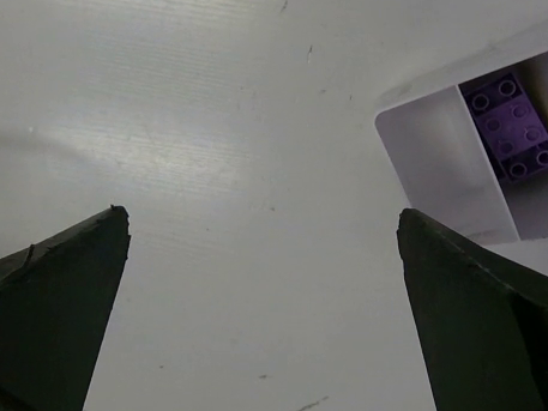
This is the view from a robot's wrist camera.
After mirroring the image left-to-right, is the purple lego near column 521, row 149 on the left or right side? -> left
If the camera were rotated 180 degrees about its viewing axis, would the purple lego near column 521, row 149 appear to the left of the gripper? -> yes
